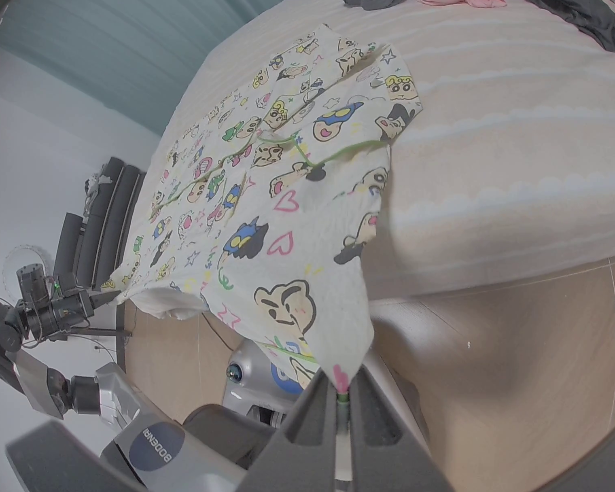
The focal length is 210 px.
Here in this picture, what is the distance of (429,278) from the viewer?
0.194 meters

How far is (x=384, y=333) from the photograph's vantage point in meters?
0.516

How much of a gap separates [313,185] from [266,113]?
0.225 metres

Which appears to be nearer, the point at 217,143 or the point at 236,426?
the point at 236,426

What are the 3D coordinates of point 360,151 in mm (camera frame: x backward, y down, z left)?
(-165, -79, -43)

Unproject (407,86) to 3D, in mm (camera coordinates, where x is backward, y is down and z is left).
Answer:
(-187, -182, -106)

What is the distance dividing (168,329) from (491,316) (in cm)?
155.7

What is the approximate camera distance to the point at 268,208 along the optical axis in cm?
17.2

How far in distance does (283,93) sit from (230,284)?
0.312 m

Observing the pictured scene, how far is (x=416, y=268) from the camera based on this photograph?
0.608 feet

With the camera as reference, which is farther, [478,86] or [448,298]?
[448,298]

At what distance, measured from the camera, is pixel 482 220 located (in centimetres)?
13.4

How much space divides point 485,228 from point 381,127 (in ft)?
0.419

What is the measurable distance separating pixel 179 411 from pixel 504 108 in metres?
1.652

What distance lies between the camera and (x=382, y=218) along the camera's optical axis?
0.173 meters

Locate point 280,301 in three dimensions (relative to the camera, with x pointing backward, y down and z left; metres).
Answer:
(-0.111, 0.030, 0.015)

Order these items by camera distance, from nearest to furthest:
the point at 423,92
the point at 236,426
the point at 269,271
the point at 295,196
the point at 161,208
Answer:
the point at 269,271 < the point at 295,196 < the point at 423,92 < the point at 236,426 < the point at 161,208

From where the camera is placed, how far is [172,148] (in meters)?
0.543

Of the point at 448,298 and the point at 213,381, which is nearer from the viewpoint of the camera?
the point at 448,298

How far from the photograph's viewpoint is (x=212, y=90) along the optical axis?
0.561 meters

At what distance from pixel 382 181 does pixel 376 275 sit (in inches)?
3.61

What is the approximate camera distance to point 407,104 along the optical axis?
0.181 meters

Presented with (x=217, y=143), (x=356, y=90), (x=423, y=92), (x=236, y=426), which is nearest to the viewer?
(x=423, y=92)
